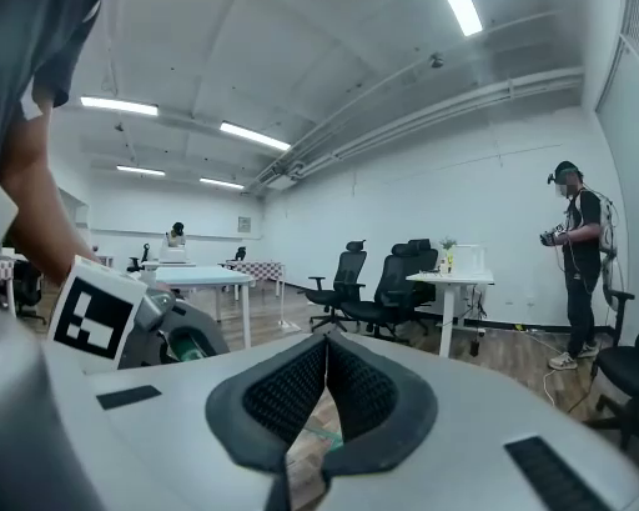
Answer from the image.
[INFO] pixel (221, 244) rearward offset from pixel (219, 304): 318 cm
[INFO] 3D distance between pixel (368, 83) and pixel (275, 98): 164 cm
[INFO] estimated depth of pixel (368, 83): 235 cm
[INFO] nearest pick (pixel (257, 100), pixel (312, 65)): Pixel (312, 65)
